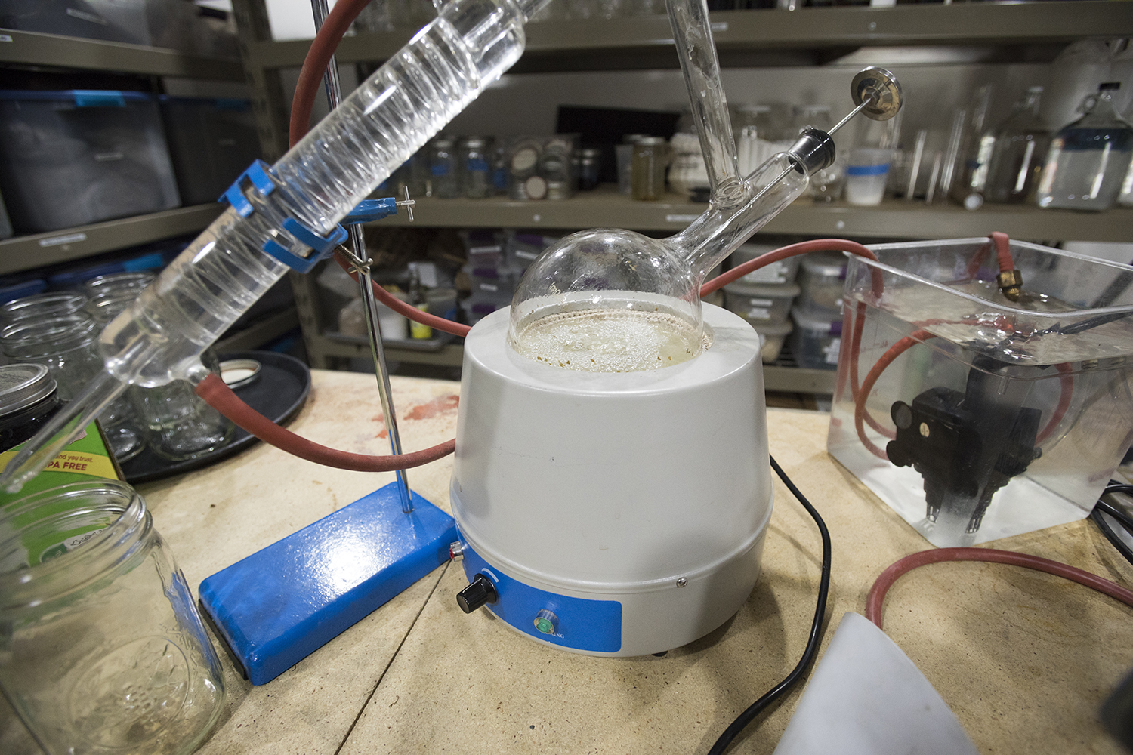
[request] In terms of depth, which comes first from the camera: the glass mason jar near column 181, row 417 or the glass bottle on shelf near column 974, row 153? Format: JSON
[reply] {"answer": "glass mason jar"}
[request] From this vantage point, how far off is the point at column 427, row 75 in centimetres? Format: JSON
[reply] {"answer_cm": 30.4}
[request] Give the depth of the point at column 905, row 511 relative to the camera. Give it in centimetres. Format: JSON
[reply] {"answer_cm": 52.2}
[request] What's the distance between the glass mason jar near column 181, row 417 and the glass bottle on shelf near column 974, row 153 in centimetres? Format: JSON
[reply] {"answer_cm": 129.4}
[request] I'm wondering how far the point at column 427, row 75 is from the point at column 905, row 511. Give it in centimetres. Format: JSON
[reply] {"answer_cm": 48.3}
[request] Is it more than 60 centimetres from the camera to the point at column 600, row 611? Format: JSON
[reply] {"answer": false}
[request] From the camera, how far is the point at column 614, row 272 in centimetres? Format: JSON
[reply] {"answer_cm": 43.6}
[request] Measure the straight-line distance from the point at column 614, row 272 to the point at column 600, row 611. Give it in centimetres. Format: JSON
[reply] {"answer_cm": 22.1}
